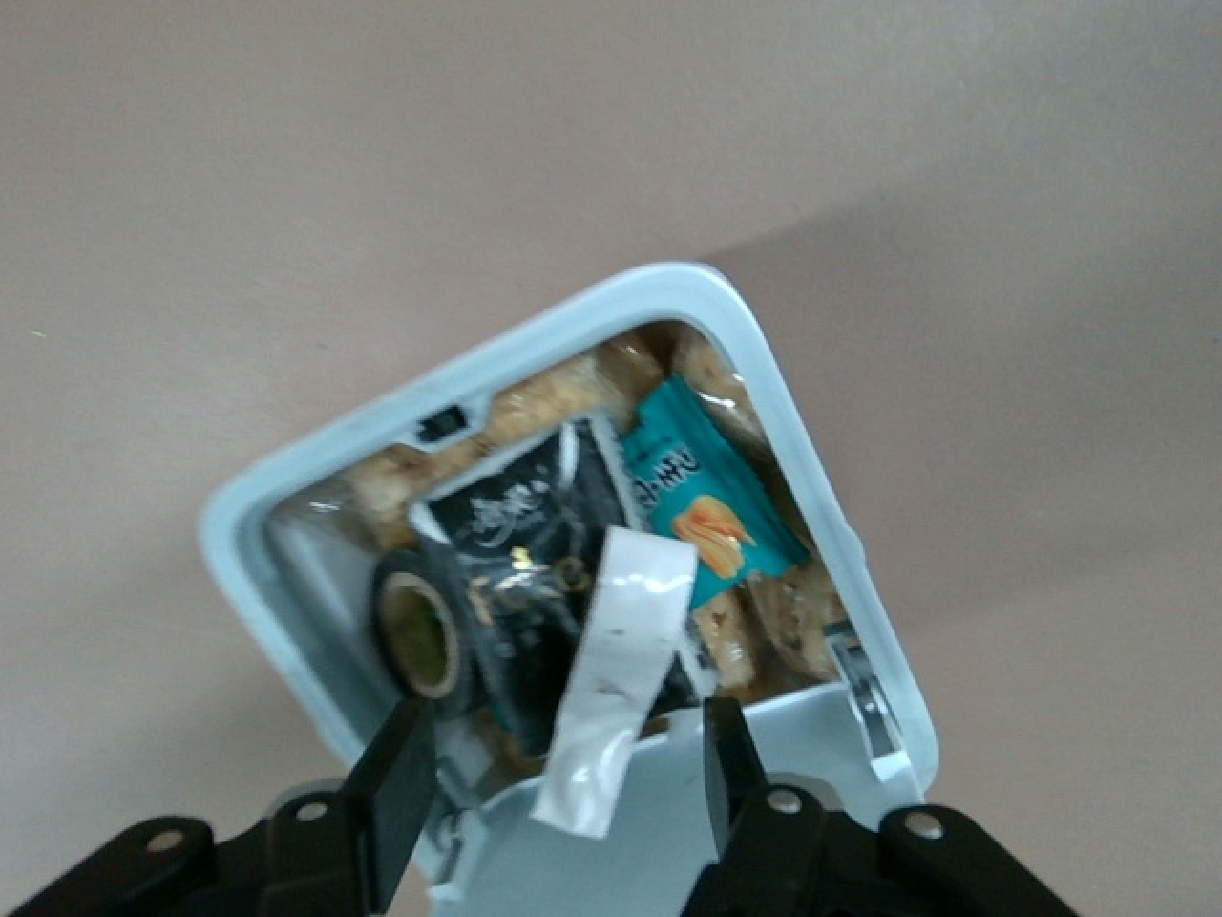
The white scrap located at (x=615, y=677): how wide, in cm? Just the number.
2.2
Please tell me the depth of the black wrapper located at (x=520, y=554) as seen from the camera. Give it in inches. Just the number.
7.6
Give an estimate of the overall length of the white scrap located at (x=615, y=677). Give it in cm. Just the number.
8.0
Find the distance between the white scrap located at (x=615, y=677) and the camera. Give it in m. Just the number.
0.189
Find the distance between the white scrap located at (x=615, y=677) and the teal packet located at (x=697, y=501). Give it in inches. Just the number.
2.0
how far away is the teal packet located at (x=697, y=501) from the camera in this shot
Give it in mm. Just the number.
191
